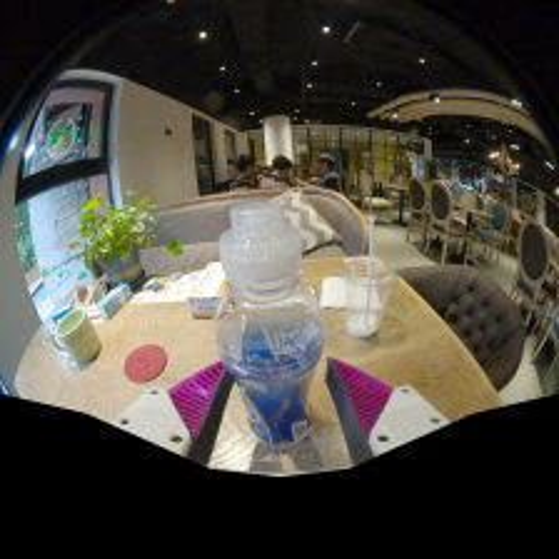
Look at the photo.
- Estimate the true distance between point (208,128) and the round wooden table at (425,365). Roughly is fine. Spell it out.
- Four hundred ninety-one centimetres
